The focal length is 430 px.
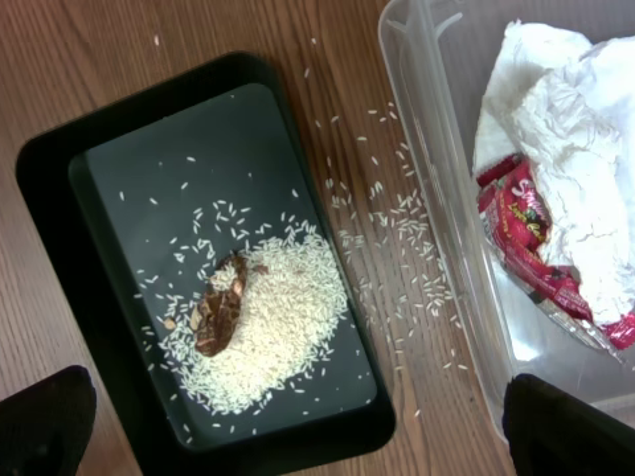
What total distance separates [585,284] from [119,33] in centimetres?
34.6

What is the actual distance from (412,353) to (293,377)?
90 mm

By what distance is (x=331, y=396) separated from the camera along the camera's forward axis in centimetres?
32.4

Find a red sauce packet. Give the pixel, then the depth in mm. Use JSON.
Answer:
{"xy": [532, 238], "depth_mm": 278}

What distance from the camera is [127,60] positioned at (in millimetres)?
298

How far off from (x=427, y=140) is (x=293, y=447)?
243 millimetres

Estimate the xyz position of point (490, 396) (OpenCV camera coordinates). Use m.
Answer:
(0.126, 0.116, 0.317)

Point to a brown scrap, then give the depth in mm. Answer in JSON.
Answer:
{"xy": [221, 307], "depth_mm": 294}

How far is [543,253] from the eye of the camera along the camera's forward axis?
271 mm

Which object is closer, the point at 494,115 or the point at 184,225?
the point at 494,115

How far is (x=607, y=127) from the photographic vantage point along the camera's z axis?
0.800 feet

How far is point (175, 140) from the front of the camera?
11.89 inches

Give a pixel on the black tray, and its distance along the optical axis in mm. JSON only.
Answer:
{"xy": [49, 173], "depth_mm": 296}

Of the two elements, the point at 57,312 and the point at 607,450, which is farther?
the point at 57,312

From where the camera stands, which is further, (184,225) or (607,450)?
(184,225)

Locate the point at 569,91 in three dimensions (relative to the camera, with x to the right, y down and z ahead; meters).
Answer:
(0.144, -0.084, 0.249)

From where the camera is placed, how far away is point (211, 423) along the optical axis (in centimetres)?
33.5

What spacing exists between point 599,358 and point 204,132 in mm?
319

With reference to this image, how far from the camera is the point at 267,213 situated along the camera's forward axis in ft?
1.00

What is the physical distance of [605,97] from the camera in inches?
10.45
